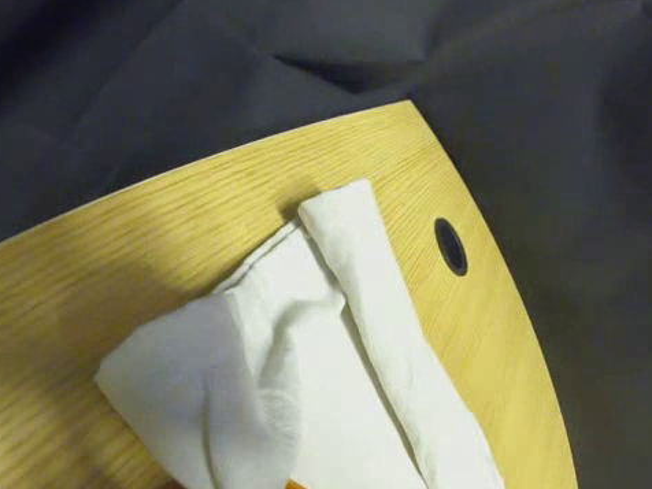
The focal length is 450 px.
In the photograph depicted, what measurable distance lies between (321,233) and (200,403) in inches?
4.99

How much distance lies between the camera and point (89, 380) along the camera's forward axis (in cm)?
13.6

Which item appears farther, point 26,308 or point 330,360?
point 330,360

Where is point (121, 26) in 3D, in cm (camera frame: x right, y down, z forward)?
(-17.9, -24.4, 33.7)

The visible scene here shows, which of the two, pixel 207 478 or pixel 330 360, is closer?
pixel 207 478

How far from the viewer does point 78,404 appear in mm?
129

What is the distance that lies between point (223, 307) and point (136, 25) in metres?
0.345

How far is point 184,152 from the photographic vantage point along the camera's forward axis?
446mm

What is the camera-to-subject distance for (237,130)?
0.455 m

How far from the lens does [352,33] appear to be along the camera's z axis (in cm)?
41.1

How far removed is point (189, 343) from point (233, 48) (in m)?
0.350

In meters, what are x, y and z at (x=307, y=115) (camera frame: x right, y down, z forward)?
(-0.017, -0.168, 0.483)

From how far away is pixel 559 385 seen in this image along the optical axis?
0.473 m

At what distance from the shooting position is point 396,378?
0.229 m

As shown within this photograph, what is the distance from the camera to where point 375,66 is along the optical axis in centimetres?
45.6

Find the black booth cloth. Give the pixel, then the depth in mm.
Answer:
(199, 4), 333 mm

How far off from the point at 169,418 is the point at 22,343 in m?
0.063

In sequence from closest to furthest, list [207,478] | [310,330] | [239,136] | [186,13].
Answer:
[207,478]
[310,330]
[186,13]
[239,136]
